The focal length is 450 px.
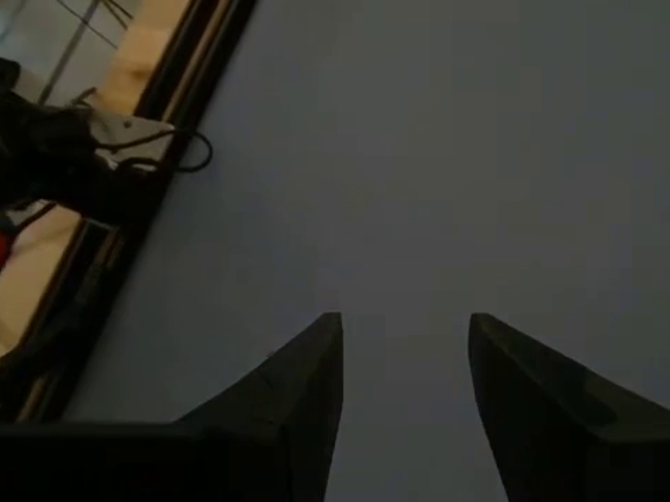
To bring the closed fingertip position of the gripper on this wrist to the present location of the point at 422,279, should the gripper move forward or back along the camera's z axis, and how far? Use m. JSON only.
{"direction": "forward", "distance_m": 0.216}

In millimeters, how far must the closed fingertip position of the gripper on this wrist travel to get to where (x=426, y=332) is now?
213

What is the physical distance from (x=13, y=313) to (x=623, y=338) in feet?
1.85

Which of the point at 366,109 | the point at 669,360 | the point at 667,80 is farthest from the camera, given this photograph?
the point at 366,109

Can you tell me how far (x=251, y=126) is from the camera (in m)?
0.43

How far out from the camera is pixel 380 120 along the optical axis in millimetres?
377

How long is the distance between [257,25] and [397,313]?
0.34 metres

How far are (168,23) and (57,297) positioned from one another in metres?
0.32

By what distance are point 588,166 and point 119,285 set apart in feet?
1.36

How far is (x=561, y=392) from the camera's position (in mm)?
65

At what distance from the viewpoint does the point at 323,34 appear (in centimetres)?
43.0

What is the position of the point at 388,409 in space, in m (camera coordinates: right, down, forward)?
(0.037, 0.109, 0.309)

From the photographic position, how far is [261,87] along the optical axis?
44.4cm

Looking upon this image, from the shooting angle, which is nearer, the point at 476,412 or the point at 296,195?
the point at 476,412

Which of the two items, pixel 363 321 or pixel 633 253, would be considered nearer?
pixel 633 253

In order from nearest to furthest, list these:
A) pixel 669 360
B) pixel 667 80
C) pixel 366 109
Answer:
pixel 669 360 < pixel 667 80 < pixel 366 109

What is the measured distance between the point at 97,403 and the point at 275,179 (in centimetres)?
25.8

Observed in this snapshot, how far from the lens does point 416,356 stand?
311 millimetres

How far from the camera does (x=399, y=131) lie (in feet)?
1.20

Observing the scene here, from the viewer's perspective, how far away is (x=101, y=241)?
1.492 feet

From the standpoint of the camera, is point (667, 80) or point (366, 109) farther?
point (366, 109)

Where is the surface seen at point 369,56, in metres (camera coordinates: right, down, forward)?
(0.031, -0.172, 0.400)

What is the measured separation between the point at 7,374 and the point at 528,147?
446mm

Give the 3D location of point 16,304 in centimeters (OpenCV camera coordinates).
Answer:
(-33.6, 5.7, 50.0)

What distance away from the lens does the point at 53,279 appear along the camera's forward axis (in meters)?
0.47

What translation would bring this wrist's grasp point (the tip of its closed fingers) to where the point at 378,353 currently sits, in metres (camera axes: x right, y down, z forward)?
(0.014, 0.054, 0.215)

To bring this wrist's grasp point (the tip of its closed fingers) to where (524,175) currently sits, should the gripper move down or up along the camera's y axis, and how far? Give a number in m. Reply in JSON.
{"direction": "up", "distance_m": 0.073}
